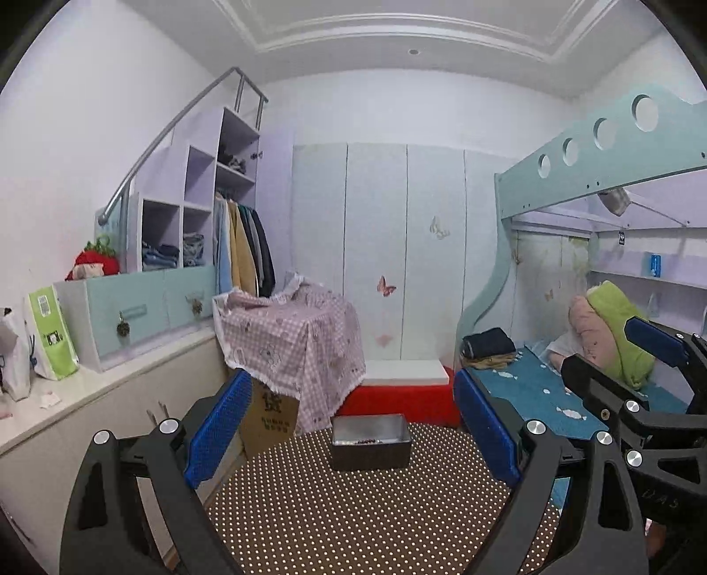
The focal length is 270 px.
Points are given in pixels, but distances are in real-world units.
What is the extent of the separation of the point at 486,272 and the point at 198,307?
67.56 inches

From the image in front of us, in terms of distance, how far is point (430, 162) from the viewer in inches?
64.43

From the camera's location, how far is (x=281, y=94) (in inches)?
65.47

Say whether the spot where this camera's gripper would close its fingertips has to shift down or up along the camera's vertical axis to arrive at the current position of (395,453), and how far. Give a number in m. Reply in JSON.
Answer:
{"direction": "down", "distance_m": 0.246}

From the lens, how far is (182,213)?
3.228 ft

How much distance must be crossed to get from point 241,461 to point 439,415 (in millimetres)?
1185

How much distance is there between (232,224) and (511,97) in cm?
226.9

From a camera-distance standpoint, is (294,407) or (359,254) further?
(359,254)

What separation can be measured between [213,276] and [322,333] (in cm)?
61.8

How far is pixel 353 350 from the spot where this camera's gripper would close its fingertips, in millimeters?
1499

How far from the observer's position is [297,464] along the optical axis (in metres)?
0.449

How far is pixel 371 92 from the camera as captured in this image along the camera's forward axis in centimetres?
160.9

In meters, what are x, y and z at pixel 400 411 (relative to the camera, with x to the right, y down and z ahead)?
(0.272, 0.678, 1.516)

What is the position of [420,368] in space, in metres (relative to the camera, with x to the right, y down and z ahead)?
(0.415, 0.456, 1.669)

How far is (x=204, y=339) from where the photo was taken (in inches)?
40.82

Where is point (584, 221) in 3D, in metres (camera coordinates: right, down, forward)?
(1.777, -0.583, 1.495)

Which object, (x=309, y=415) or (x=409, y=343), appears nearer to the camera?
(x=309, y=415)

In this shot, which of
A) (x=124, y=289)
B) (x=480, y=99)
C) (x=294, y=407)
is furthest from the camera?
(x=480, y=99)

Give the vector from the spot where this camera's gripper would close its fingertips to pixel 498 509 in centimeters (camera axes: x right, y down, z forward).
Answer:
(23.1, 30.8, 16.3)

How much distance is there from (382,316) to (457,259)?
0.625m

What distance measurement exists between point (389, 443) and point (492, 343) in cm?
133.6

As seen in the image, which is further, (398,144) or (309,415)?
(398,144)

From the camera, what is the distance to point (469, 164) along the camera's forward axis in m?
1.606

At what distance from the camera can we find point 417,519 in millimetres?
309

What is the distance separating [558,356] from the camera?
130.4 centimetres

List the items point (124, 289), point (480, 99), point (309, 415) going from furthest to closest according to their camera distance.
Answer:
point (480, 99), point (309, 415), point (124, 289)

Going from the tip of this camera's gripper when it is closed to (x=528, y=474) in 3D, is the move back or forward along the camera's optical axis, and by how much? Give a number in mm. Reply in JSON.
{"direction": "back", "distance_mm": 79}
